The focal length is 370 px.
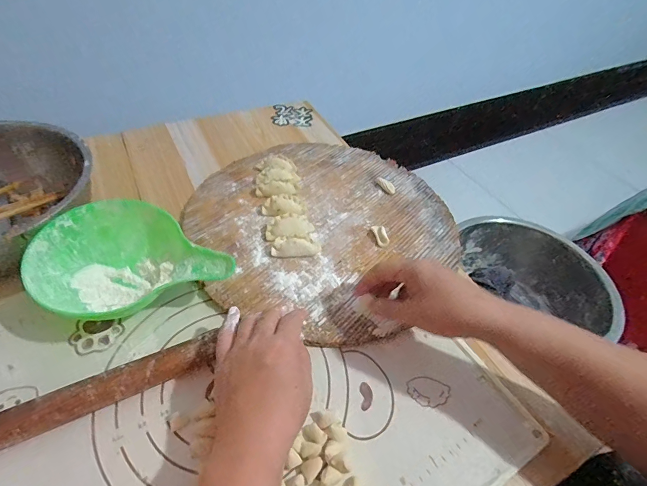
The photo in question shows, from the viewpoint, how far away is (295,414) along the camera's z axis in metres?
0.271

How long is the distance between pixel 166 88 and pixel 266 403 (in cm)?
100.4

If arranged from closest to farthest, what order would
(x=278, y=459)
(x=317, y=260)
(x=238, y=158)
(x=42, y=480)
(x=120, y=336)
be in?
(x=278, y=459) < (x=42, y=480) < (x=120, y=336) < (x=317, y=260) < (x=238, y=158)

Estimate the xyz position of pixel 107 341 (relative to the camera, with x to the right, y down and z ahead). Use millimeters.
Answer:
(-218, 100, 370)

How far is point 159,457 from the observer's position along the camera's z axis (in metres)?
0.307

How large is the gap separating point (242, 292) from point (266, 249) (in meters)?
0.067

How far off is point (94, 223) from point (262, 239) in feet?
0.624

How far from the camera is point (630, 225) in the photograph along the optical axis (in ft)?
2.356

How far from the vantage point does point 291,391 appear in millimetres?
275

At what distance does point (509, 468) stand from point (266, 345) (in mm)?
244

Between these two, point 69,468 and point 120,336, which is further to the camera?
point 120,336

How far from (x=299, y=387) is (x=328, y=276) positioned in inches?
6.59

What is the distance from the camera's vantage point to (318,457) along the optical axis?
0.311 m

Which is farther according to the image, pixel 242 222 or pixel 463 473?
pixel 242 222

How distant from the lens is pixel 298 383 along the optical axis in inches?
11.17

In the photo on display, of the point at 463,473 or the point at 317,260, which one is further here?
the point at 317,260

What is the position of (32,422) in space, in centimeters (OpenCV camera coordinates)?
(-24.0, 14.7, 29.9)

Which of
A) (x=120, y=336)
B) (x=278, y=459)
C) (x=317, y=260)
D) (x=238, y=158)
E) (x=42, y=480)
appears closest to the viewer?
(x=278, y=459)

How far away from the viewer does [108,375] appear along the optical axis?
32.1cm

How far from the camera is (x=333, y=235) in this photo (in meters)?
0.480

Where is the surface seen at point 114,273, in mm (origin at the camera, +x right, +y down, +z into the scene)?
(-241, 35, 421)

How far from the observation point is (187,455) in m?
0.307

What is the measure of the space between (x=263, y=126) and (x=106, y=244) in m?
0.353
